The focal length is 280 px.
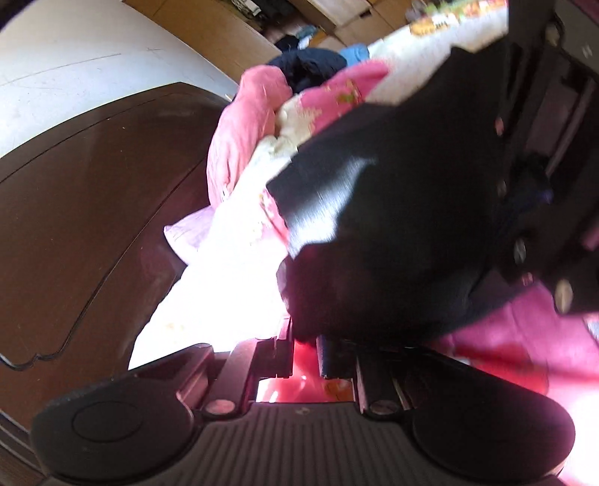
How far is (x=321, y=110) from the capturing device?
1.782ft

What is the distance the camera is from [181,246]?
0.503 meters

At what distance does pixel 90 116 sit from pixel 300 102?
614 mm

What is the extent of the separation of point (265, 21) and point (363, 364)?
2.576 meters

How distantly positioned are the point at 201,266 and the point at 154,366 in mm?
276

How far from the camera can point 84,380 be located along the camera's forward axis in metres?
0.264

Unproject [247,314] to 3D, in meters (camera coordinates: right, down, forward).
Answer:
(-0.043, 0.045, 0.219)

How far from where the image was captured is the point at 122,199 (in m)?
0.478

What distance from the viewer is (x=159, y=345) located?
0.257m

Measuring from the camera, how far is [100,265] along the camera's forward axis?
375 millimetres

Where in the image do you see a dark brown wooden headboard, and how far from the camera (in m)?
(82, 224), 0.380 m

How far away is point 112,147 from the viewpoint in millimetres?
534

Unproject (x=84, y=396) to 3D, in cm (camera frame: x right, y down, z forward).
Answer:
(-5.8, 3.7, 5.0)

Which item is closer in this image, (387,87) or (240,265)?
(240,265)

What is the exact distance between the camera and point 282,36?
6.624 feet

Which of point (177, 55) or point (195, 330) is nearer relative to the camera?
point (195, 330)

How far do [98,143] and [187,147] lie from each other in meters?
0.285

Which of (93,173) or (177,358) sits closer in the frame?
(177,358)

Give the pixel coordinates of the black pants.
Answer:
(392,232)
